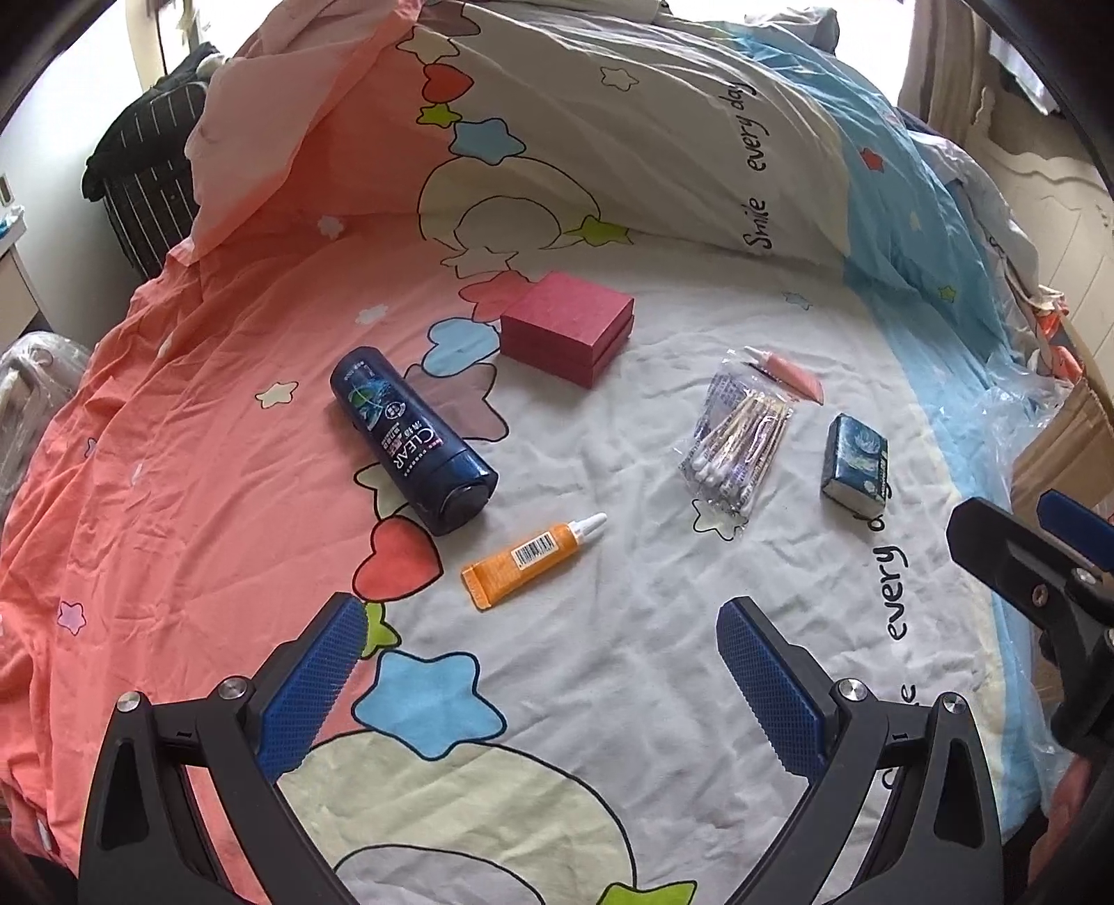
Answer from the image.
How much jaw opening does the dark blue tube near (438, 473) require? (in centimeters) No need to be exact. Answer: 4
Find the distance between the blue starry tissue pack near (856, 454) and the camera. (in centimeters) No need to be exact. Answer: 21
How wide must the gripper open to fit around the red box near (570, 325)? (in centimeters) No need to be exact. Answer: 7
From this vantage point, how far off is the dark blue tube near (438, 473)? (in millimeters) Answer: 194
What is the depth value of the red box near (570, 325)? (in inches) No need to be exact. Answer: 9
